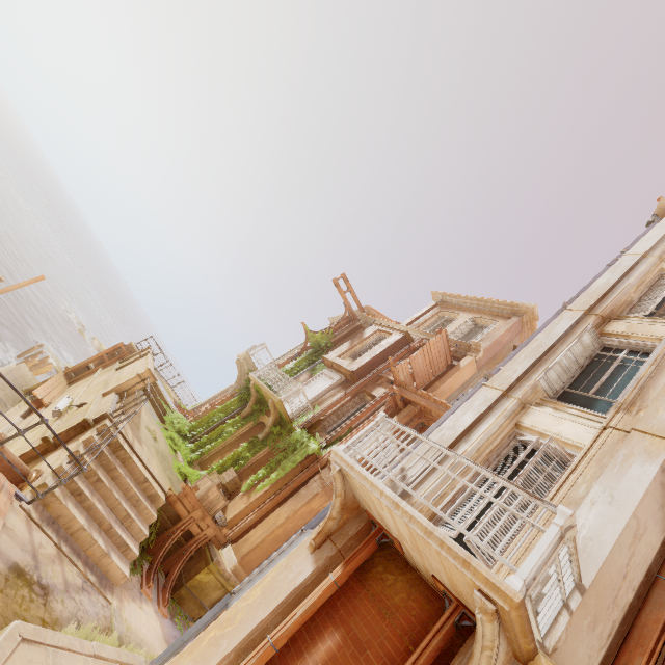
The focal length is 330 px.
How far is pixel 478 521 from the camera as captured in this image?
5.64 meters

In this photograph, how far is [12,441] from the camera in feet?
31.5

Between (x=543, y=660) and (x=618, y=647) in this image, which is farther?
(x=618, y=647)

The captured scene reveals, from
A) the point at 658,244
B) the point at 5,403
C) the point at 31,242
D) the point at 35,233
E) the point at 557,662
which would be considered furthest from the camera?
the point at 35,233

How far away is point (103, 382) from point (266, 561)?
10.3m

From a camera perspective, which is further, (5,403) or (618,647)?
(5,403)

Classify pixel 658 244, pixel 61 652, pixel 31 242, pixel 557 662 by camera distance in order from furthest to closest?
pixel 31 242
pixel 658 244
pixel 61 652
pixel 557 662

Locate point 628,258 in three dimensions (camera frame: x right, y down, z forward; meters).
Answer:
(9.44, -2.37, 10.62)

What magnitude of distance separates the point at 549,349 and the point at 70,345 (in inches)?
2159

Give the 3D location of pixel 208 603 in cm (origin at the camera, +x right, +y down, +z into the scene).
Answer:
(-356, 775, 952)

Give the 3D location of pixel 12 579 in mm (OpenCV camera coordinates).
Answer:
(-4474, 3456, 4656)

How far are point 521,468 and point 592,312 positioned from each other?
5.37m

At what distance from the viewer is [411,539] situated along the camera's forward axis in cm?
440

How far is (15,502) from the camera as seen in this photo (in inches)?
220

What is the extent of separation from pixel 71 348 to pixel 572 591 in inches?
2181

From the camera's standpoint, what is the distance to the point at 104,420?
27.7 ft

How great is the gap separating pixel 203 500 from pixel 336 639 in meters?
6.73

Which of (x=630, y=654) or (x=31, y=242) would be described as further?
(x=31, y=242)

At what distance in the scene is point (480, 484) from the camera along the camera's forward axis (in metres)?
6.25

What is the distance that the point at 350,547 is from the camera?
5.47 m

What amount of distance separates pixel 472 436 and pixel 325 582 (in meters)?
3.81

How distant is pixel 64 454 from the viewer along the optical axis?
7164mm

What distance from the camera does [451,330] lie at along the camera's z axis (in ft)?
57.9
